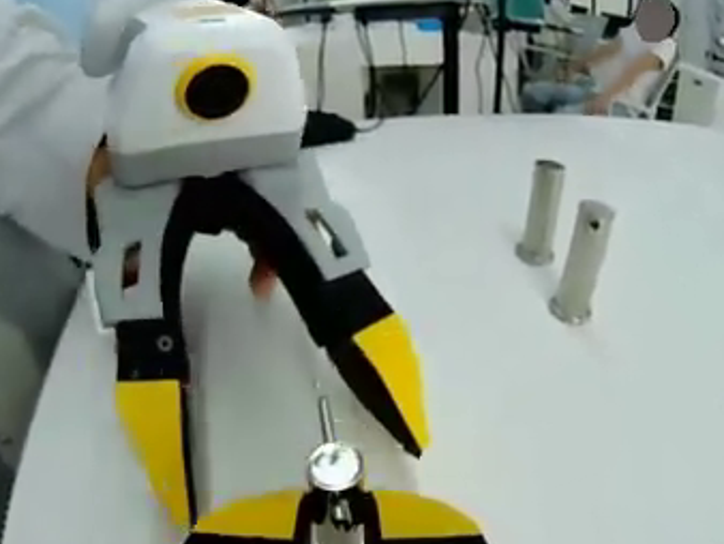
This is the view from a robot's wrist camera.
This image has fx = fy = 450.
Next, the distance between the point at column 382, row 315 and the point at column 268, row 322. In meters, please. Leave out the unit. 0.096
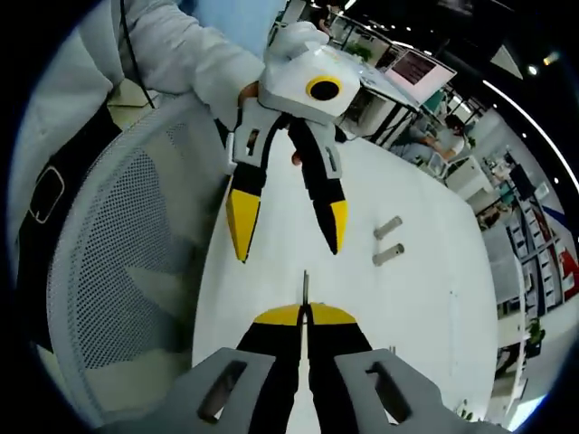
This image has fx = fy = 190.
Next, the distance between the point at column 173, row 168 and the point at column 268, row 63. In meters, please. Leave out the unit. 0.164
